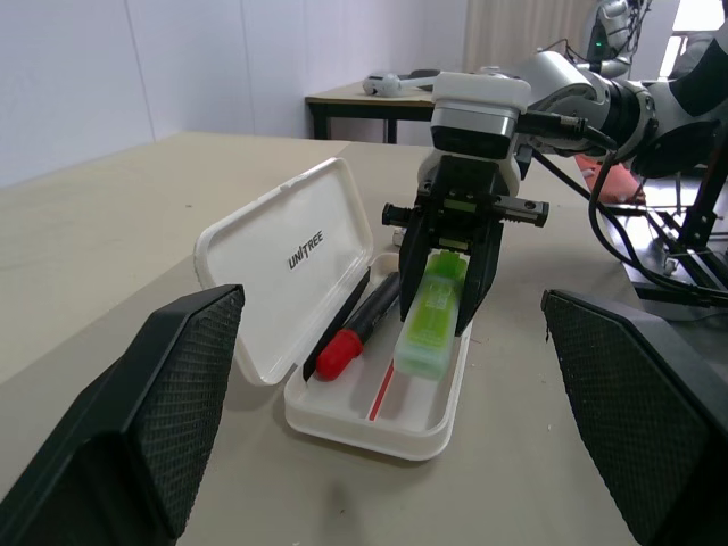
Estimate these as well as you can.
<question>What's the camera's distance to the pencil case at pixel x=433, y=412? Round it.</question>
<answer>23 cm.</answer>
<question>Quick one: the red marker at pixel x=352, y=336 or the green highlighter at pixel x=431, y=316, which is farther out from the camera?</question>
<answer>The red marker.</answer>
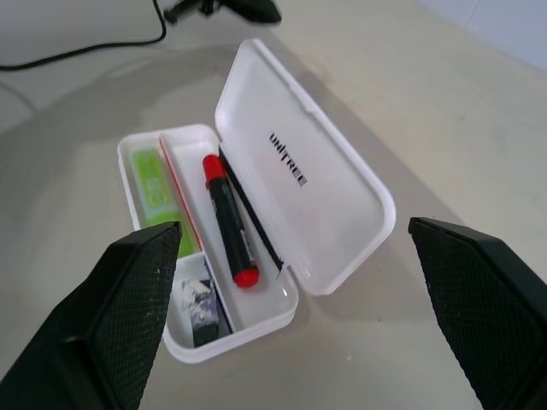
<question>What's the camera's distance to the red marker at pixel x=228, y=221? Round it.</question>
<answer>25 cm.</answer>
